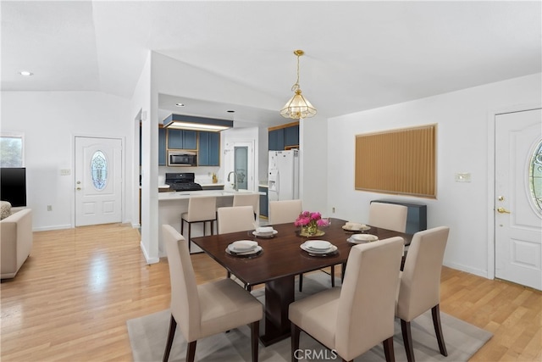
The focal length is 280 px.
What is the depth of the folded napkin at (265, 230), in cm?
248.5
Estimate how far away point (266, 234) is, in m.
2.418
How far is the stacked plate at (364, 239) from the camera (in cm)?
223.2
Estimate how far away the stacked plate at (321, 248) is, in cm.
199.0
